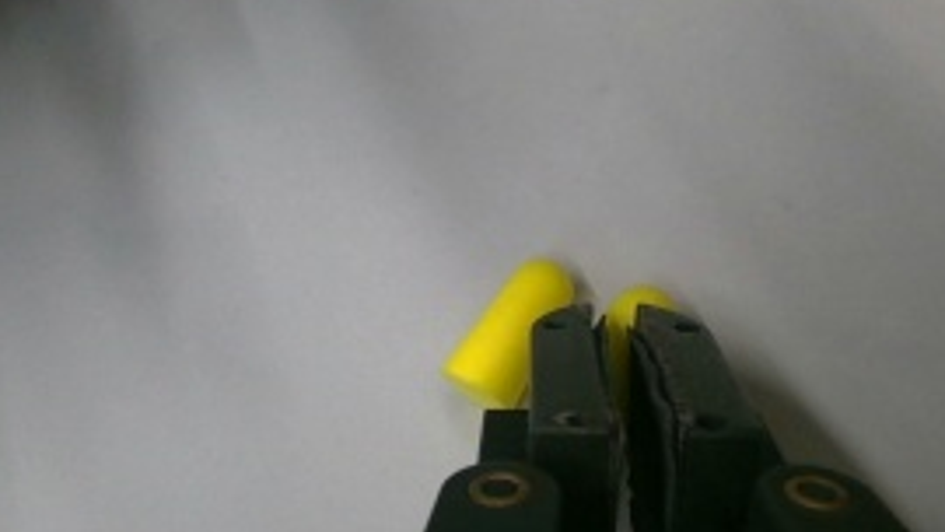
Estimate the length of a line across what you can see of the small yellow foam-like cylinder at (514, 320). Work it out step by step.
True size ≈ 2.0 cm
Opposite edges: (473, 400), (546, 260)
Size in pixels = √((546 - 473)² + (400 - 260)²) = 158 px
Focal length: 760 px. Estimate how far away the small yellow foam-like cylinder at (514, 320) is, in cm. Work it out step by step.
Depth = focal length · true size / size in pixels = 760 · 2.0 / 158 = 9.6 cm
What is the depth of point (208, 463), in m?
0.129
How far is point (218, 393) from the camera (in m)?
0.134
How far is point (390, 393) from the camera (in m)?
0.126
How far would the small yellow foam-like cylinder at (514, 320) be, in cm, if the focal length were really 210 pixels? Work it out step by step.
Depth = focal length · true size / size in pixels = 210 · 2.0 / 158 = 2.7 cm
